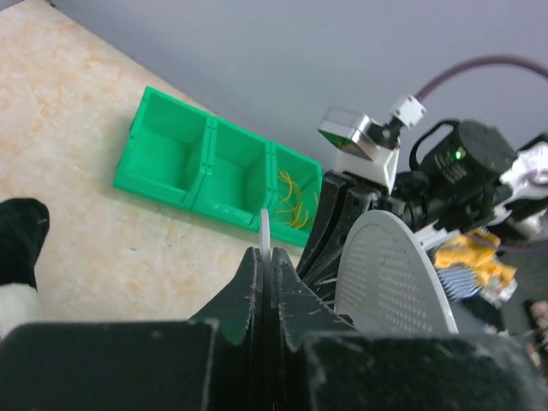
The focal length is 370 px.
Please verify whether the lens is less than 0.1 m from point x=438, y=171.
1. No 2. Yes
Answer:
1
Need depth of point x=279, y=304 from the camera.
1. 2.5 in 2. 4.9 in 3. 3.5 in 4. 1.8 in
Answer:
3
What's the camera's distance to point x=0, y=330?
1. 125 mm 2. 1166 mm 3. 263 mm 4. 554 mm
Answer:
3
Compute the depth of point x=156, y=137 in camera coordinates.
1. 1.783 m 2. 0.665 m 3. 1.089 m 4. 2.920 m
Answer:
2
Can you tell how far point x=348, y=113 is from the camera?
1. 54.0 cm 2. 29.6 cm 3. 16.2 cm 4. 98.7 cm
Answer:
2
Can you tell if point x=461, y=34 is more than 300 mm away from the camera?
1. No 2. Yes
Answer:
2
